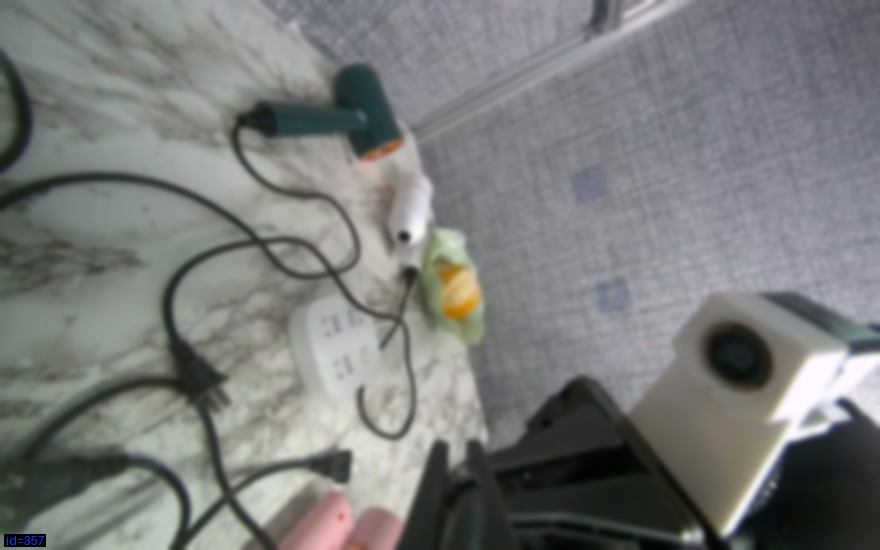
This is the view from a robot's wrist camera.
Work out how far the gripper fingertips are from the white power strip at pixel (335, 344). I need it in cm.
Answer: ~24.4 centimeters
